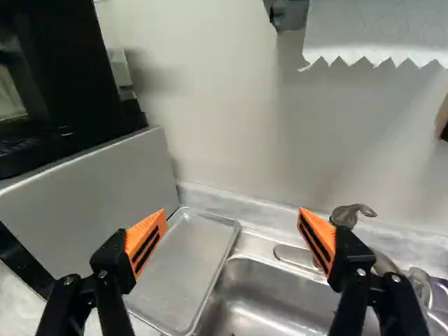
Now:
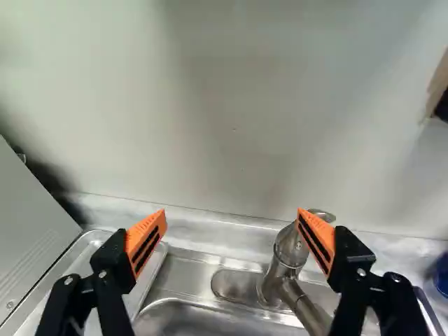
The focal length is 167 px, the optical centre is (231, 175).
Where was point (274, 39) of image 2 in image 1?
[339, 94]
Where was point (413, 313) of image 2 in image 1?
on the gripper
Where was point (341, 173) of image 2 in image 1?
[379, 175]
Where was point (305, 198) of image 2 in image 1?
[350, 193]
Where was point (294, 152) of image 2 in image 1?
[345, 159]
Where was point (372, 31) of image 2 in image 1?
[396, 91]
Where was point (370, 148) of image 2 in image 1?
[399, 158]
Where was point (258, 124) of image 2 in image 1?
[322, 139]
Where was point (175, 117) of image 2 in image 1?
[268, 132]
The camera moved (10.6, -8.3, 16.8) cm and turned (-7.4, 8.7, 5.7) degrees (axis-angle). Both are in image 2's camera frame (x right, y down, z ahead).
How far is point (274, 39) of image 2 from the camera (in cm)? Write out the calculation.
Match in image 1: (339, 94)
Lens distortion: small
Without the rotation = (339, 94) rotated by (7.4, -8.7, -5.7) degrees = (303, 64)
Shift in x = 303 − 274 = 29 px
Pixels from centre = 303 − 231 = 72 px
Depth = (focal length × move right − pixels from centre × move ahead) / shift = (167 × 10.6 − 72 × 16.8) / 29 = (1770.2 − 1209.6) / 29 = 560.6 / 29 = 19.3 cm
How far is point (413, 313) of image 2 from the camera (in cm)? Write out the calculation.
Match in image 1: it moves with the camera, so can't triangulate
Depth ≈ 7.9 cm
